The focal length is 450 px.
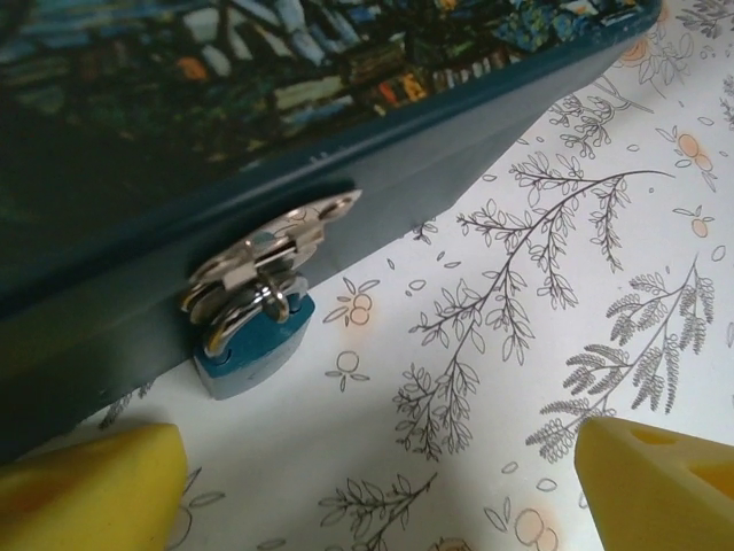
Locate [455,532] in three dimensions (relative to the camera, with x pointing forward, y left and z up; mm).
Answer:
(109, -21, -63)

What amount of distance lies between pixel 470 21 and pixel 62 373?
7.3 centimetres

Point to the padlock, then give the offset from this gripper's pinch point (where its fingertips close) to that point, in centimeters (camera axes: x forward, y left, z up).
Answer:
[255,342], offset (-1.0, 2.4, 2.2)

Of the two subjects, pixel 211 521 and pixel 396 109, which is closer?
pixel 396 109

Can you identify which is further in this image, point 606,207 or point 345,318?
point 606,207

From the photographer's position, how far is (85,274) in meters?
0.037

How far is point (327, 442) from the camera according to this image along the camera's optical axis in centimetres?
10.7

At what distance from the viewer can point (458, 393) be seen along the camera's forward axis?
12.2 centimetres

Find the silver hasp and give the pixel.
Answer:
[270, 247]

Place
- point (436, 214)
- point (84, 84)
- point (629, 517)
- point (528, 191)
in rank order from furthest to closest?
point (528, 191)
point (436, 214)
point (629, 517)
point (84, 84)

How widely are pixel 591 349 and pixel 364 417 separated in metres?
0.078

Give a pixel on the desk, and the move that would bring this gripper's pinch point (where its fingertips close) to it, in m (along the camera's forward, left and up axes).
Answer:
[539, 299], offset (0.048, -0.052, 0.027)

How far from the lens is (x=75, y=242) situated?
3.6cm

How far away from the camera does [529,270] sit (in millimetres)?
144

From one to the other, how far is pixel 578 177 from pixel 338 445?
13.0cm

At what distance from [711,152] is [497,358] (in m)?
0.159

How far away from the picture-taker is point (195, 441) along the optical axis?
98 millimetres

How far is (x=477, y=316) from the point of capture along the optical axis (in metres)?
0.132

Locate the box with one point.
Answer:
[436, 161]

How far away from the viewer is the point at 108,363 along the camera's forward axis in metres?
0.068

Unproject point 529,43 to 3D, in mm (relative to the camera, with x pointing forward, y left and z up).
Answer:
(61, -22, 32)
